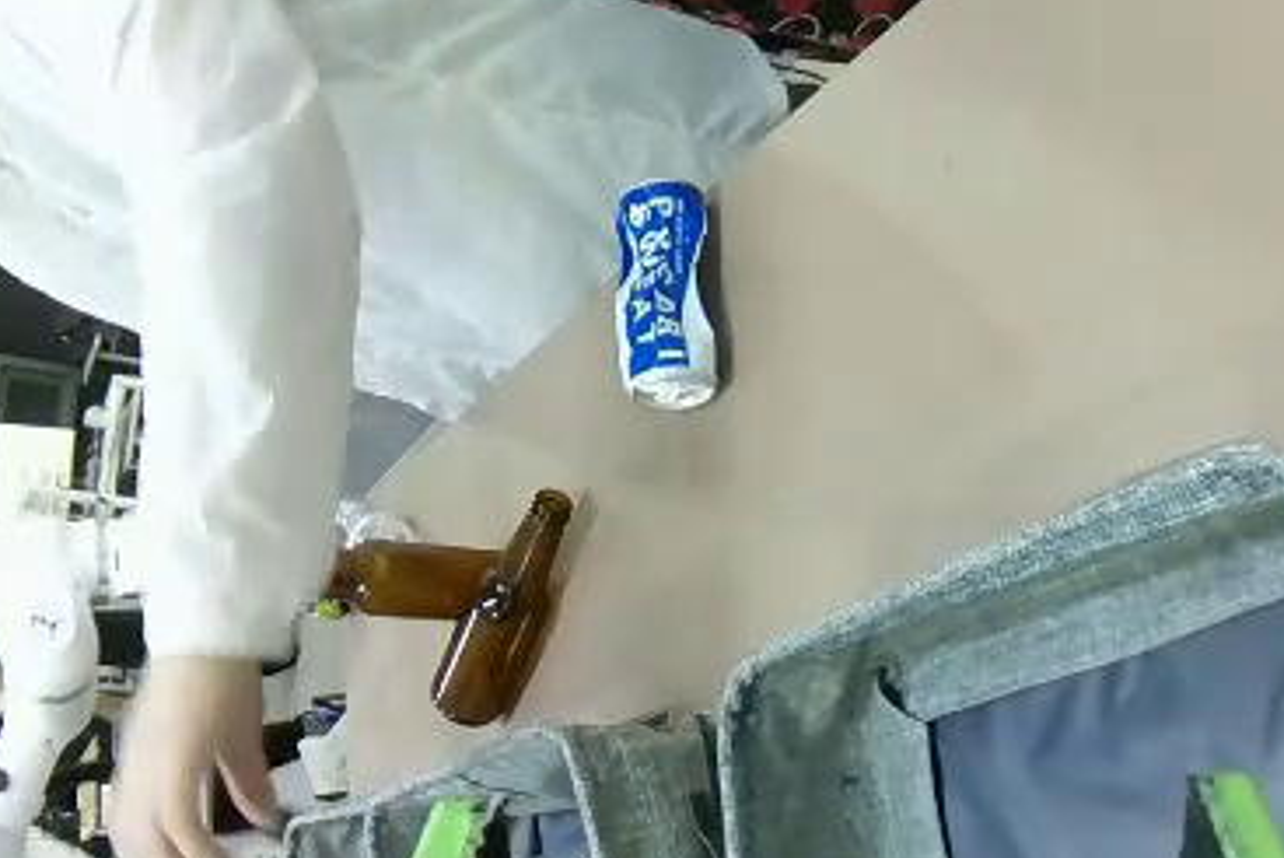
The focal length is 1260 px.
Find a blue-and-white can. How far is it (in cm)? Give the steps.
Position in the image: (669, 369)
Edge pixels: (618, 299), (702, 293)
Size in pixels = sqrt((702 - 618)^2 + (299 - 293)^2) = 84 px
Actual size: about 4.9 cm
Distance = focal length * actual size / size in pixels = 1260 * 4.9 / 84 = 73.5 cm
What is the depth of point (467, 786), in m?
0.68
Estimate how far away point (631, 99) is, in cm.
91.4
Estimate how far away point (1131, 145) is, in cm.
49.0
